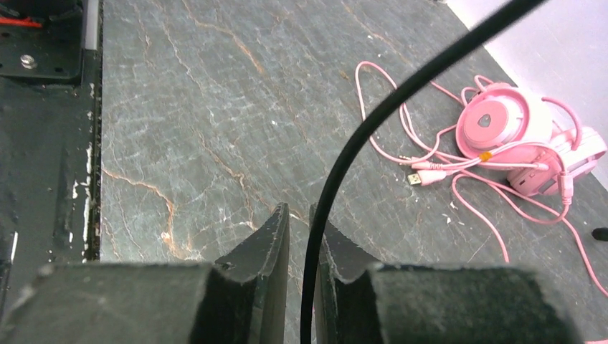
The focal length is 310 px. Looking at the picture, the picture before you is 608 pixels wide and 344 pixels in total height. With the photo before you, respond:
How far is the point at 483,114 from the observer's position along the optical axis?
37.8cm

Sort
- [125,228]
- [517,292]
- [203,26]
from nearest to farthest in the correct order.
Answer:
[517,292] → [125,228] → [203,26]

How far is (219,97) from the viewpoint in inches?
13.00

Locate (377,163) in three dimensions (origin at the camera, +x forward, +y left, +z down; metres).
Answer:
(0.357, -0.086, -0.011)

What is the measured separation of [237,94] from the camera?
13.46 inches

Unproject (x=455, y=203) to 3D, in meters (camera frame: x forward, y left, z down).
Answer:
(0.363, -0.180, 0.036)

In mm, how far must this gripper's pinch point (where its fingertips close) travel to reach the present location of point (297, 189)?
149

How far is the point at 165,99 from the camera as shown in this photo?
306mm

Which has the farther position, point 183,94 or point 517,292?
point 183,94

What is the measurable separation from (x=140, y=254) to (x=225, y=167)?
10.2 centimetres

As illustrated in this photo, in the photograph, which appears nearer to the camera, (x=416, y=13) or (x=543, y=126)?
(x=543, y=126)

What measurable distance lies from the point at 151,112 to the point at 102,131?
0.046 m

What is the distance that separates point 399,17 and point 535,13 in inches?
10.48

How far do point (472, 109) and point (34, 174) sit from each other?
1.503 feet

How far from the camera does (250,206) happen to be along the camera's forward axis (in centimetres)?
27.3

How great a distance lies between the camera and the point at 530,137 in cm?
34.1

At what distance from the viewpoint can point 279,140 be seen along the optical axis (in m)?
0.326

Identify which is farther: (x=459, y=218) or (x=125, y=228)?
(x=459, y=218)

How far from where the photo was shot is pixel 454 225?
1.127 feet

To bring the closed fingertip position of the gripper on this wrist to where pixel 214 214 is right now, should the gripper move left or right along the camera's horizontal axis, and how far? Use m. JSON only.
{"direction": "left", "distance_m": 0.072}

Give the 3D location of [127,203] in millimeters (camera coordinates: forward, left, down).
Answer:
(239, 136, 24)

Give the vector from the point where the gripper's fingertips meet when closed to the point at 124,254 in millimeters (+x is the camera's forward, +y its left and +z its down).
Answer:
(70, 125, 41)

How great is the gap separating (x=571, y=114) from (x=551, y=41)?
35.3 cm

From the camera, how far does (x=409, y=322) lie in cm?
3.0

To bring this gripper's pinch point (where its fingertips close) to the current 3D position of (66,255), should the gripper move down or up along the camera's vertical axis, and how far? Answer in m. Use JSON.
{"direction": "down", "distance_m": 0.039}

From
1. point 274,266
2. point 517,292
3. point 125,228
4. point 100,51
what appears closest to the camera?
point 517,292

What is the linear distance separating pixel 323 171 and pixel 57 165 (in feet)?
0.744
